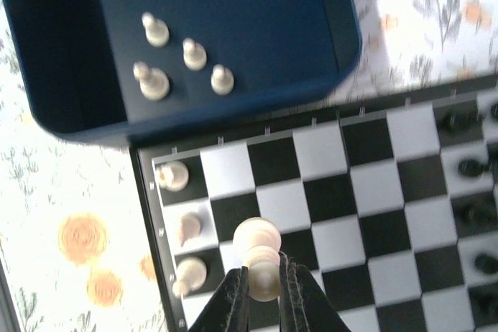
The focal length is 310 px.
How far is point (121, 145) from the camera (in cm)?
20.3
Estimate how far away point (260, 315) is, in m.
0.06
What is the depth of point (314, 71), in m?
0.22
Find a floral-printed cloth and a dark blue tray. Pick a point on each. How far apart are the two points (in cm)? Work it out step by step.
Floral-printed cloth: pixel (57, 185), depth: about 22.2 cm
Dark blue tray: pixel (285, 43), depth: about 22.0 cm
Difference across the image: about 19.4 cm
Depth difference = 22.2 - 22.0 = 0.2 cm
Total distance = sqrt(difference across the image^2 + depth difference^2) = sqrt(19.4^2 + 0.2^2) = 19.4 cm
